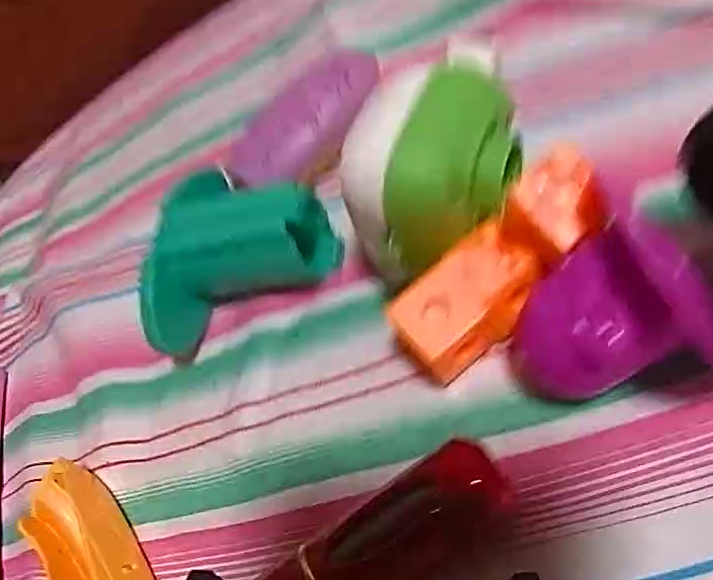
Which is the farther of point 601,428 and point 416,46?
point 416,46

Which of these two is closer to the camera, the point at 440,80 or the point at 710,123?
the point at 710,123

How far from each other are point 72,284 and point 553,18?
235 millimetres

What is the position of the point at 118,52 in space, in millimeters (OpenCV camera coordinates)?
(-183, -195, 431)

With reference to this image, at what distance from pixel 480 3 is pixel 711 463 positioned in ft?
0.663

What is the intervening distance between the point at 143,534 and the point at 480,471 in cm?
11.9

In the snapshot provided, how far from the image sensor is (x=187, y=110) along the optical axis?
12.07 inches

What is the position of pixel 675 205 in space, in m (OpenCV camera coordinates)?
(0.090, -0.028, 0.156)

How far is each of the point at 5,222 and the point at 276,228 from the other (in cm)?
30.1

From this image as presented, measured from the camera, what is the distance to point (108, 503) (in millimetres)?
180

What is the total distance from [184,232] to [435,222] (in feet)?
0.291

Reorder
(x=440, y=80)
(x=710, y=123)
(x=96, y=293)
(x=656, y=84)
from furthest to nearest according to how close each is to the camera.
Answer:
(x=96, y=293), (x=656, y=84), (x=440, y=80), (x=710, y=123)

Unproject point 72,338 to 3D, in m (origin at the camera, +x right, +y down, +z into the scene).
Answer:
(-0.122, 0.016, 0.243)

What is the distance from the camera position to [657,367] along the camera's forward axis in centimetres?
13.6

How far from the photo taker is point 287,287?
20.3cm

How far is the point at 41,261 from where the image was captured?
0.299 m

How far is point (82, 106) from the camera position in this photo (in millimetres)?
457

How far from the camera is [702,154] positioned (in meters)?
0.107

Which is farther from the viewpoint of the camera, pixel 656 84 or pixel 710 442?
pixel 656 84

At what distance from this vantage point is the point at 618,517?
12.1 centimetres

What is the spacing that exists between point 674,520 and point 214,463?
0.135 m

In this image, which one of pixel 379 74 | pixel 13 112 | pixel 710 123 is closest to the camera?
pixel 710 123

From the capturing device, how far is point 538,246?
0.139 m
